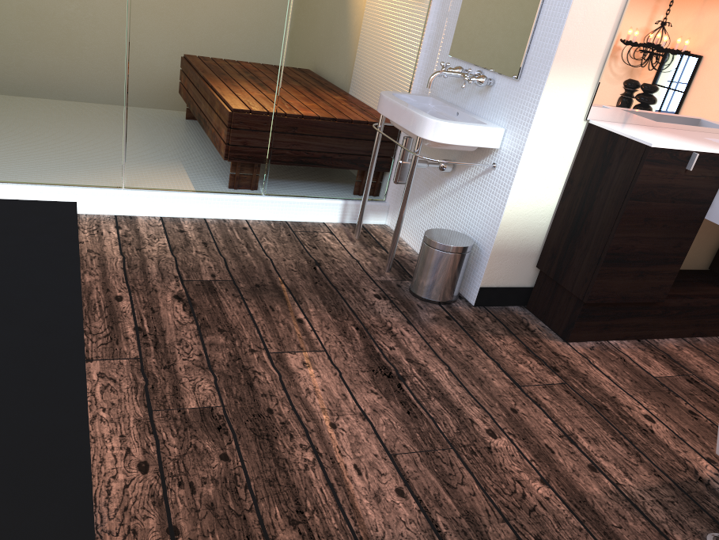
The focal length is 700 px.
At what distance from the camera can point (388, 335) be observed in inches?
106

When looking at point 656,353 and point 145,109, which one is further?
point 145,109

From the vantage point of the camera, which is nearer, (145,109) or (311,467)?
(311,467)

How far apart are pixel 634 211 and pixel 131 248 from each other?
2063mm

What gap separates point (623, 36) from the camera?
269 cm

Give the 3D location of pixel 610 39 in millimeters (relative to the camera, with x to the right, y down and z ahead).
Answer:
(942, -862, 2692)

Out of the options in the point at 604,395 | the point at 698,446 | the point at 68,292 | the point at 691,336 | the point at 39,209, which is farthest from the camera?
the point at 691,336

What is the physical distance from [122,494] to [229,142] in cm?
210

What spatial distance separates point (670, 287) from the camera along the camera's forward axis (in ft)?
9.57

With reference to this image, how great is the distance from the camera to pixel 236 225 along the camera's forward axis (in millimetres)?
3529

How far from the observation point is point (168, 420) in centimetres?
199

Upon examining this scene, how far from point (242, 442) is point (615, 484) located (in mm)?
1114

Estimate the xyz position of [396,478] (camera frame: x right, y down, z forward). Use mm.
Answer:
(104, 581, 1930)

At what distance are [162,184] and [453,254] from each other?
1474mm

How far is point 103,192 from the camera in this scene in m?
3.31

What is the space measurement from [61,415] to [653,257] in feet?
8.39

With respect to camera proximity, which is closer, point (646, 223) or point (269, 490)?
point (269, 490)

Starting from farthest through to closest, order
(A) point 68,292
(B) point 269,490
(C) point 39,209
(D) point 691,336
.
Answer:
1. (D) point 691,336
2. (B) point 269,490
3. (C) point 39,209
4. (A) point 68,292

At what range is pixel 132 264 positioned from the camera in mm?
2904

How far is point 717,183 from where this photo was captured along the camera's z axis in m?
2.71

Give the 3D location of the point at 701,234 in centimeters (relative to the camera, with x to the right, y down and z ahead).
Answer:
(163, -17, 337)

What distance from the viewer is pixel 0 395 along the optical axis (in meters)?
0.72

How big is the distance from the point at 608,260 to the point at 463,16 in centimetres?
130
